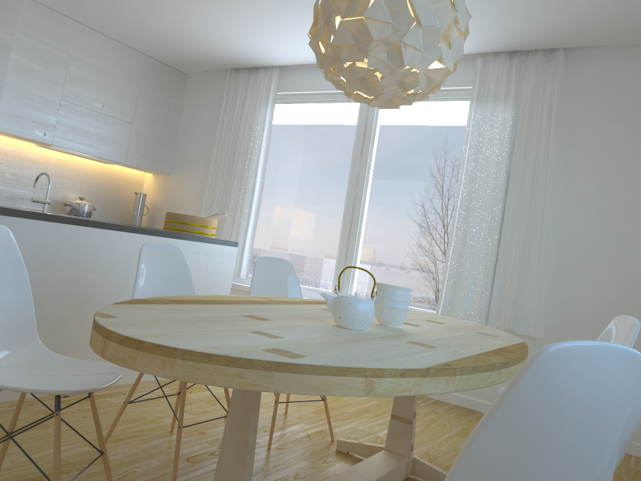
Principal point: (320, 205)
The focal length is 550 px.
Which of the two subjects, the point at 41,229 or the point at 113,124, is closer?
the point at 41,229

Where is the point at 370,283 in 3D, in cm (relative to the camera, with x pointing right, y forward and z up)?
(43, 476, -67)

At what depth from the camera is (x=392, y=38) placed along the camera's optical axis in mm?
1982

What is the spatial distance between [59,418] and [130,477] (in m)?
0.69

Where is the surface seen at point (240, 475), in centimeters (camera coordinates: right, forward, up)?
(-22, 154, -75)

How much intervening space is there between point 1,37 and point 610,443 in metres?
4.83

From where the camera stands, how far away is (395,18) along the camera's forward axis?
1977 mm

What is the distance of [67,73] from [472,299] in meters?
4.00

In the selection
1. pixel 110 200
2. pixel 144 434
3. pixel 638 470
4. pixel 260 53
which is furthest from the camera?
pixel 110 200

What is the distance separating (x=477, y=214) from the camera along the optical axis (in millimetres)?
4174

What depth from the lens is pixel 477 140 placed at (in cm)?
435

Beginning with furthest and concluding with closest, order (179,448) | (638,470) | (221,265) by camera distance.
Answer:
(221,265)
(638,470)
(179,448)

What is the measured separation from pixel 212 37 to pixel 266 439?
11.4 feet

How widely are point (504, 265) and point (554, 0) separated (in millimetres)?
1810

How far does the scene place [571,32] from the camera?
3.78 m

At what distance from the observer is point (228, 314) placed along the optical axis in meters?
1.79

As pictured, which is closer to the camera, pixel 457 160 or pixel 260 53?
pixel 457 160

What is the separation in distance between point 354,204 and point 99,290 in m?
2.44

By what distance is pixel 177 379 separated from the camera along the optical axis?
116cm

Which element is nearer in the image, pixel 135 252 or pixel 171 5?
pixel 135 252

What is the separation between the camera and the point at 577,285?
3837mm

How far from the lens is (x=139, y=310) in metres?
1.57

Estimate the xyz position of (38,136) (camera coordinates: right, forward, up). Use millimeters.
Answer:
(-2462, 4837, 605)
